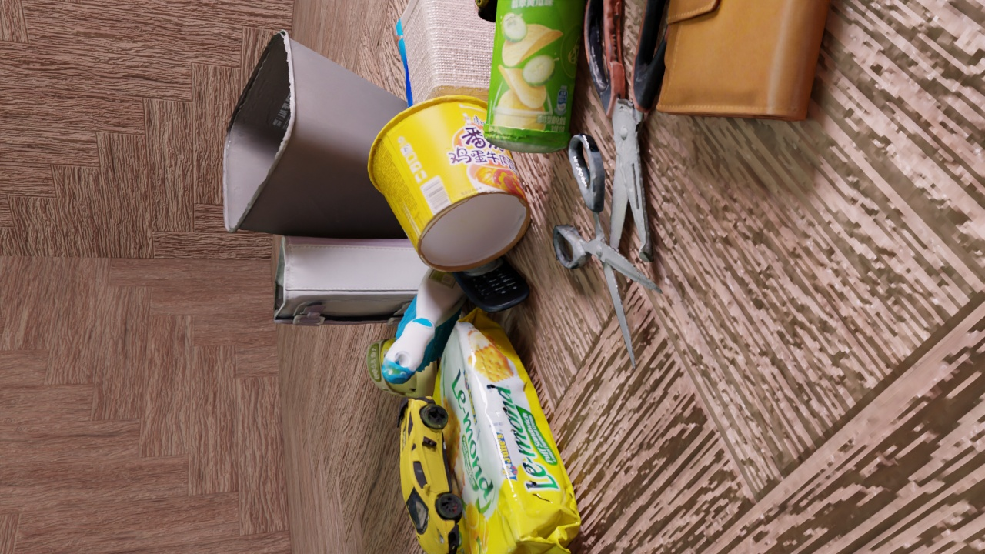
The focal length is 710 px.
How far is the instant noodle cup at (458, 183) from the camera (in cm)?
65.2
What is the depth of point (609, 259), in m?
0.492
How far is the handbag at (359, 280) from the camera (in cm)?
89.2
